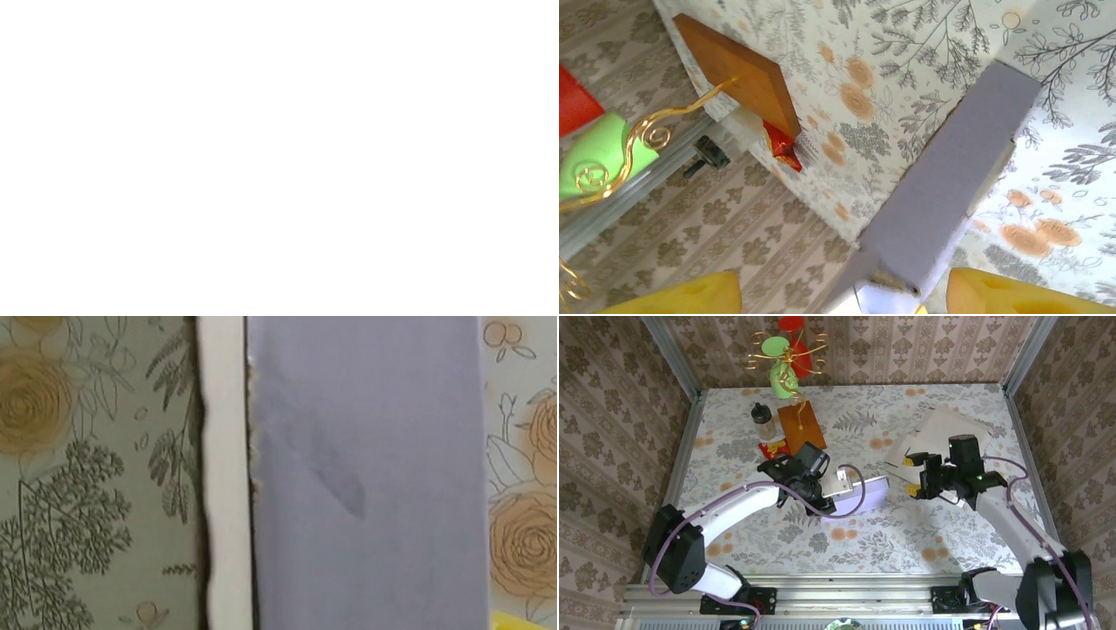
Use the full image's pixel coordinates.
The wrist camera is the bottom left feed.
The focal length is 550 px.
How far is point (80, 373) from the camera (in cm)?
20.2
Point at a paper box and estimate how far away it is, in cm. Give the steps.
Pixel: (369, 450)
Edges: (252, 439), (480, 432)
Span in the image = √((480 − 252)² + (439 − 432)²) = 228 px
Physical span ≈ 2.4 cm
Depth = focal length × physical span ÷ span in the image = 550 × 2.4 ÷ 228 = 5.8 cm
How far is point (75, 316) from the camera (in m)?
0.203
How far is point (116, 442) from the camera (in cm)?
20.1
